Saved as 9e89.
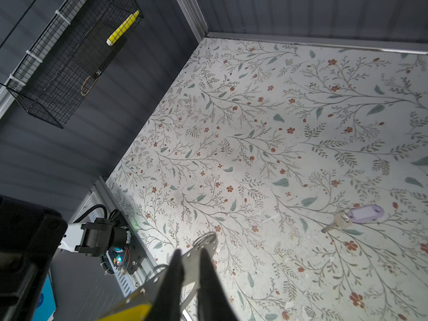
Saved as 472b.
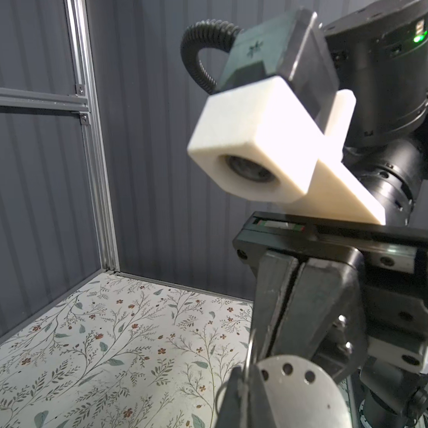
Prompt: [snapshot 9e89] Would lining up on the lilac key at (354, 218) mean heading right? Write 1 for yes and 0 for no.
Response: 1

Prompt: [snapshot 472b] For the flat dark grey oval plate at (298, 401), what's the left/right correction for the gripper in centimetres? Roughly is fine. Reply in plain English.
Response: Looks like 2 centimetres right.

